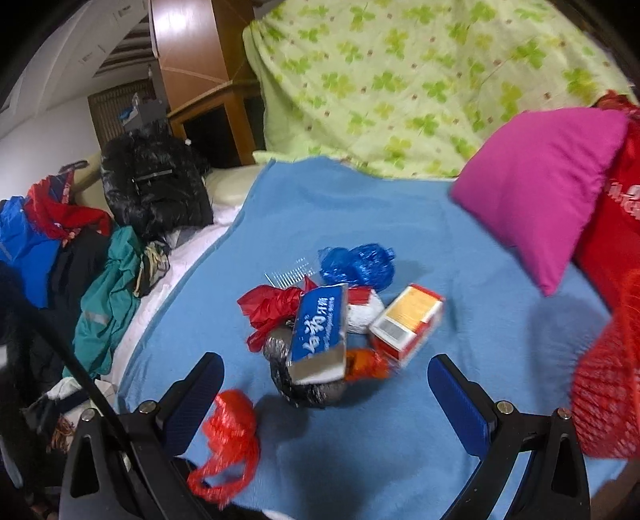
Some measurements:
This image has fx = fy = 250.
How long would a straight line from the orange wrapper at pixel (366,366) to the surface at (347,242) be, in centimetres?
28.5 centimetres
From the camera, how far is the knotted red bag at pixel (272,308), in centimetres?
30.4 centimetres
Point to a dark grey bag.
(296,391)
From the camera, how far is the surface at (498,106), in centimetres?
47.5 centimetres
